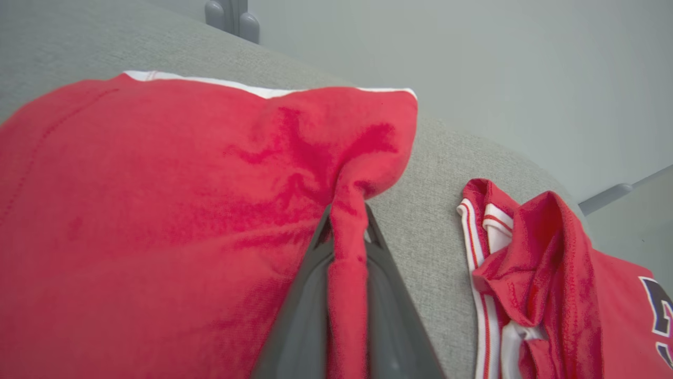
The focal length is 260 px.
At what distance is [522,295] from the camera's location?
0.157 m

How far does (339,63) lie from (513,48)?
31.3 centimetres

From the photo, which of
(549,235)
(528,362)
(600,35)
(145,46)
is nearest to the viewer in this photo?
(528,362)

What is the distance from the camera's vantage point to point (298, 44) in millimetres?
523

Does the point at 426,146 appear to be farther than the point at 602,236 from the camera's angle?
No

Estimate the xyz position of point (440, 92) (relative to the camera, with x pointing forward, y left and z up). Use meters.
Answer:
(0.530, -0.213, 0.195)

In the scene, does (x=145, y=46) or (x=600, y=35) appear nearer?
(x=145, y=46)

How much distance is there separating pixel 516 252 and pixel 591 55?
47.2 cm

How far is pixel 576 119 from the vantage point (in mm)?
503

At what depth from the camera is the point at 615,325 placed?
138 millimetres

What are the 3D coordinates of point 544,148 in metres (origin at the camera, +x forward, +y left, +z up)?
(0.569, -0.466, 0.088)

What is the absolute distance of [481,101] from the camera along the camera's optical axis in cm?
52.3

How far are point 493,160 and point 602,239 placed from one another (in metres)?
0.738

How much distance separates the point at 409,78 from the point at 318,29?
20.2 centimetres

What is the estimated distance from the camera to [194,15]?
0.519 meters

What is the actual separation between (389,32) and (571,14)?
28.0 cm

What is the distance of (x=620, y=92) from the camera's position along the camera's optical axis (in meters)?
0.445

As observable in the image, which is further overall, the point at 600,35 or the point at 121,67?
the point at 600,35

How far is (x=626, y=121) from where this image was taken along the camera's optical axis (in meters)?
0.480

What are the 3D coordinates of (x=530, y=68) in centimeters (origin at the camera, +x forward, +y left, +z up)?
(45.4, -34.8, 21.3)

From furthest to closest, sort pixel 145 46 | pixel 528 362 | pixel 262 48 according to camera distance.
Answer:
pixel 262 48
pixel 145 46
pixel 528 362

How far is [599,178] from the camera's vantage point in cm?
59.4

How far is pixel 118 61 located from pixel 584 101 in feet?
2.286
